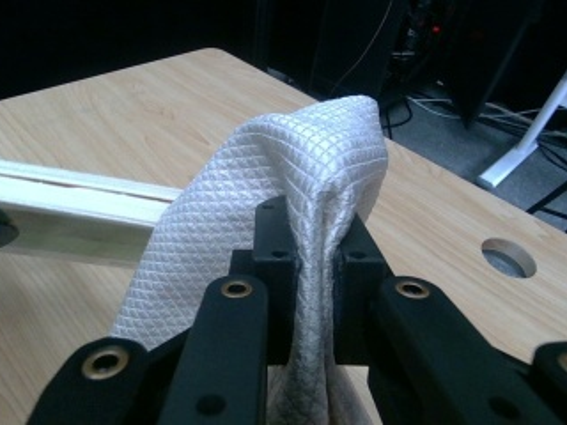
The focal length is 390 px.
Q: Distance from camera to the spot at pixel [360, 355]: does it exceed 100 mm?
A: No
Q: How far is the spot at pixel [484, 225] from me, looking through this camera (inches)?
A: About 16 in from the camera.
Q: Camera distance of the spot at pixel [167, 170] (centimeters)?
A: Roughly 41 cm.
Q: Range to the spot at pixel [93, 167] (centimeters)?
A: Close to 40 cm.
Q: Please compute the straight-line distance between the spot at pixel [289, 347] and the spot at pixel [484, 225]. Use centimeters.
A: That's roughly 39 cm.
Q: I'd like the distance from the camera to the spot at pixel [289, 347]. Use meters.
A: Depth: 0.08 m.
